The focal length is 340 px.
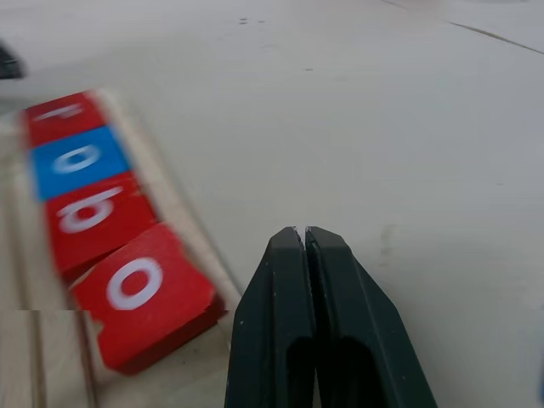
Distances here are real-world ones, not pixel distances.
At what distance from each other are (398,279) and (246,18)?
23.0cm

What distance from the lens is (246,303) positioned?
70 mm

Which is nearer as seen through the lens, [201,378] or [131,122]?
[201,378]

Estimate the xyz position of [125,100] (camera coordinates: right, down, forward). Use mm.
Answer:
(-75, -54, 175)

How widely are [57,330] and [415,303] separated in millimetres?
101

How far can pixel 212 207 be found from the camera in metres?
0.125

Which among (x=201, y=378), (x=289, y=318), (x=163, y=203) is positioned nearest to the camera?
(x=289, y=318)

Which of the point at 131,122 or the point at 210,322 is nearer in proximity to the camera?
the point at 210,322

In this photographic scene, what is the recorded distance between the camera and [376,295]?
0.229ft

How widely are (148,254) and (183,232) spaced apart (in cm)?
1.8

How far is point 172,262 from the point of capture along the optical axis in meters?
0.097

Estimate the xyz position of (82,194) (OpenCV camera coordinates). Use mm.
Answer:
(-66, -4, 120)

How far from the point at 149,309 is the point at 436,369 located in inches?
2.91

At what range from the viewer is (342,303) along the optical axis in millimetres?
65

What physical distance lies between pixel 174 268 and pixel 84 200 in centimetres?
4.8

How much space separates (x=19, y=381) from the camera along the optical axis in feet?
0.280

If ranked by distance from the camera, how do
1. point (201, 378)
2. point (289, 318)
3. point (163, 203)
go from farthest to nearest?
point (163, 203), point (201, 378), point (289, 318)

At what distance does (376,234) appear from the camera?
0.370 feet

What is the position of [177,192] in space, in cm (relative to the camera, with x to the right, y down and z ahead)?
(-3.6, -0.5, 13.2)

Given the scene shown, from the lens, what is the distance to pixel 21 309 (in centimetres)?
10.0

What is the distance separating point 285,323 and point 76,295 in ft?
0.208

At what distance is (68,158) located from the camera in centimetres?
13.3

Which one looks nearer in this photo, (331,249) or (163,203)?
(331,249)
